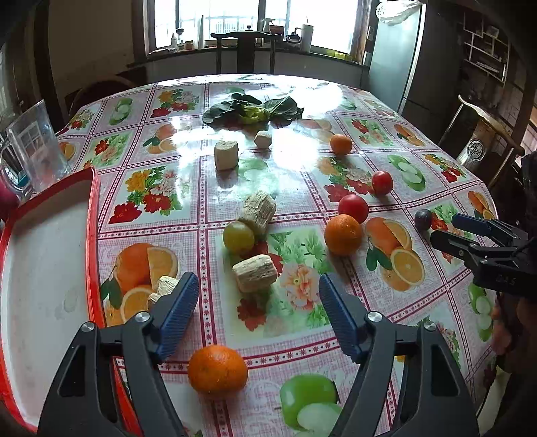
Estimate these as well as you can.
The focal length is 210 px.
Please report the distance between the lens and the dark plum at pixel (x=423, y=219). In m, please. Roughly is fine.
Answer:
0.19 m
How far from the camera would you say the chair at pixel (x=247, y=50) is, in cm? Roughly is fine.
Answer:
104 cm
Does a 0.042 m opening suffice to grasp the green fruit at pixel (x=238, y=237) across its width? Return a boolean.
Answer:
true
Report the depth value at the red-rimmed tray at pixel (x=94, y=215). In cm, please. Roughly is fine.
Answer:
17 cm
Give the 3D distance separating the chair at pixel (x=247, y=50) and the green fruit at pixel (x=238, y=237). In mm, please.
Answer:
1441 mm
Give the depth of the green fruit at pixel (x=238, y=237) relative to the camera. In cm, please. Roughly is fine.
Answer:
16 cm
